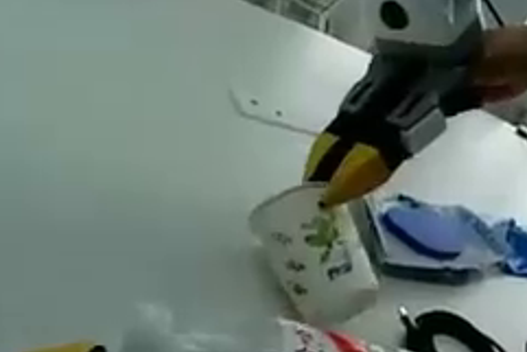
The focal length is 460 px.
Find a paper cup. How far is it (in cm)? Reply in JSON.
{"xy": [313, 248], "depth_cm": 28.0}
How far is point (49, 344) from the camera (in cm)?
18.0
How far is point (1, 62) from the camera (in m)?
0.34
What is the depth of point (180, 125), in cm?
42.1
